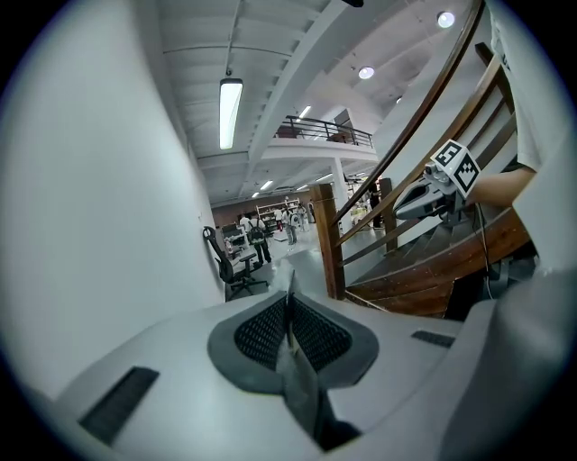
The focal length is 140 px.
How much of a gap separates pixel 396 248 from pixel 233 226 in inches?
199.18

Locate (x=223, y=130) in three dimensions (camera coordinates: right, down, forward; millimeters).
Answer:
(-719, -1105, 1251)

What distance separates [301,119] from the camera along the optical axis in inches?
124.11

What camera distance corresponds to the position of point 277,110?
1.34m

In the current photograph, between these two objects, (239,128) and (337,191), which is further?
(337,191)

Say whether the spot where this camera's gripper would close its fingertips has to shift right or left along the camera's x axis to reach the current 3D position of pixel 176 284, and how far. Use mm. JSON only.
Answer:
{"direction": "left", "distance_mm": 605}

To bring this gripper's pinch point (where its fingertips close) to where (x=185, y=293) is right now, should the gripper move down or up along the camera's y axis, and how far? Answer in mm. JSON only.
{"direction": "down", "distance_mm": 336}

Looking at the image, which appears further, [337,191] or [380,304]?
[337,191]

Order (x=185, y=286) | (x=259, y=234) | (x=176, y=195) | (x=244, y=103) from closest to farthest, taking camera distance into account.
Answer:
(x=185, y=286) → (x=176, y=195) → (x=244, y=103) → (x=259, y=234)

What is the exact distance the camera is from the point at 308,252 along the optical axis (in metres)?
3.15

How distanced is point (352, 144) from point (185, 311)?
5.62 metres

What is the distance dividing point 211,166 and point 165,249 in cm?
242.4

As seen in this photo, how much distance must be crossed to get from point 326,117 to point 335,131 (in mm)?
1920

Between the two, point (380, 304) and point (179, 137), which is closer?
point (380, 304)

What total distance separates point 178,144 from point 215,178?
110.68 inches

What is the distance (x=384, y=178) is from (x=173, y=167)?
2562mm

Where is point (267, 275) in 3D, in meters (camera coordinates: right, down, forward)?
(-0.364, 0.866, 2.406)

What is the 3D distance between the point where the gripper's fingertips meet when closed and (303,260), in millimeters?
2745

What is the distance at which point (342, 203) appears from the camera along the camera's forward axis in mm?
3752

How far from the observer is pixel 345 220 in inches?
152.62

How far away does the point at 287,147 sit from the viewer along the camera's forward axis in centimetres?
287.9

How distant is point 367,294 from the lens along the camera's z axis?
43.04 inches

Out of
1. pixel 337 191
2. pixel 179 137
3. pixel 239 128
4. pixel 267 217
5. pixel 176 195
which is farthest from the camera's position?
pixel 267 217

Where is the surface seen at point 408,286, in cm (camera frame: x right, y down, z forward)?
(86.0, 41.7, 72.7)

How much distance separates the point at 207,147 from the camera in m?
1.97

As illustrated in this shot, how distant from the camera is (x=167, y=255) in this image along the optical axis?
58.2cm

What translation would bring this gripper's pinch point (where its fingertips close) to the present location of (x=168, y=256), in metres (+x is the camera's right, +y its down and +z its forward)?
(-0.648, 0.098, 0.477)
